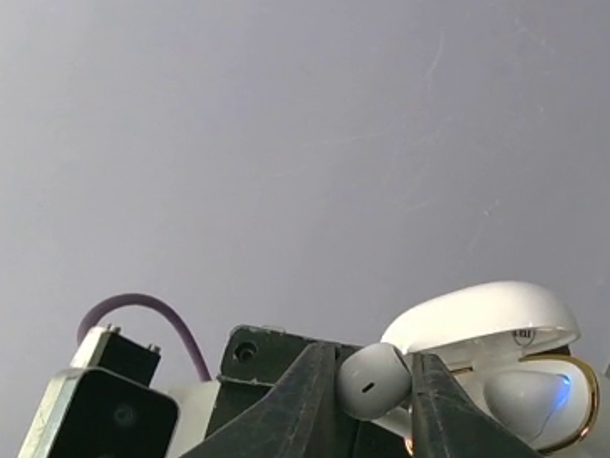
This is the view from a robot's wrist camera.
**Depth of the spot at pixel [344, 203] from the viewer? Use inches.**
27.5 inches

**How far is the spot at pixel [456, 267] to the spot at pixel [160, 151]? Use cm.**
33.2 centimetres

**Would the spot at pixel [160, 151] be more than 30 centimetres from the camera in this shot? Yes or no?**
yes

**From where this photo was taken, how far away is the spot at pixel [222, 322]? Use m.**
0.686 metres

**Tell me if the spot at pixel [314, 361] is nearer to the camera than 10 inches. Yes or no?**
yes

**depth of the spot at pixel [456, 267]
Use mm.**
715 millimetres

